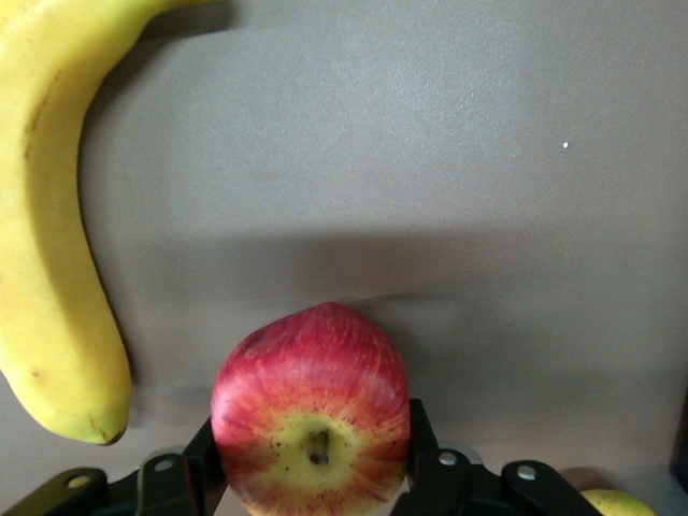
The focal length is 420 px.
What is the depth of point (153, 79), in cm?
15.9
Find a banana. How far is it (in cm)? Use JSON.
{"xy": [62, 355], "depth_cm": 15.3}
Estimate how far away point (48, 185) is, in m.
0.150
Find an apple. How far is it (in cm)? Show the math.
Location: (312, 419)
Opposite edges: (211, 409), (409, 409)
Size in pixels = 409 - 211 = 198 px
Real size ≈ 6.0 cm
Depth = focal length · real size / size in pixels = 420 · 6.0 / 198 = 12.7 cm
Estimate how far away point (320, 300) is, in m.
0.174
